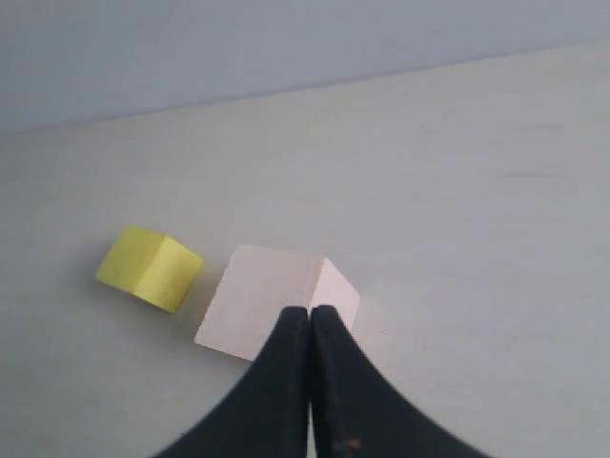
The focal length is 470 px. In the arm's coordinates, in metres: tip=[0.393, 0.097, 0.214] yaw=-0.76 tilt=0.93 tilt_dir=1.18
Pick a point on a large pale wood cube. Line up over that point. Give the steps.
Large pale wood cube: pixel (265, 281)
Going straight down, the gripper lands at: (456, 417)
Offset right in the image ≈ -0.110 m
Offset up in the image ≈ 0.086 m
Image right, in the arm's axes = (cos(yaw), sin(yaw)) = (cos(-0.76), sin(-0.76)) = (0.725, -0.689)
Image up, in the arm's axes = (-sin(yaw), cos(yaw)) = (0.689, 0.725)
Move = offset right × image right + offset up × image up = -0.110 × (0.725, -0.689) + 0.086 × (0.689, 0.725) = (-0.020, 0.138) m
Target = tip + move = (0.393, 0.097) + (-0.020, 0.138) = (0.373, 0.235) m
Distance to move = √((-0.020)² + 0.138²) = 0.139 m
Lined up to begin with (within 0.02 m)? 0.139 ≥ 0.02, so no
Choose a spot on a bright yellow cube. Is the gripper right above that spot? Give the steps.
Bright yellow cube: pixel (147, 264)
Going straight down, the gripper lands at: (456, 417)
Offset right in the image ≈ -0.245 m
Offset up in the image ≈ 0.129 m
Image right, in the arm's axes = (cos(yaw), sin(yaw)) = (cos(-0.76), sin(-0.76)) = (0.725, -0.689)
Image up, in the arm's axes = (-sin(yaw), cos(yaw)) = (0.689, 0.725)
Move = offset right × image right + offset up × image up = -0.245 × (0.725, -0.689) + 0.129 × (0.689, 0.725) = (-0.089, 0.262) m
Target = tip + move = (0.393, 0.097) + (-0.089, 0.262) = (0.304, 0.359) m
Distance to move = √((-0.089)² + 0.262²) = 0.277 m
Lined up (within 0.02 m)? 0.277 ≥ 0.02, so no
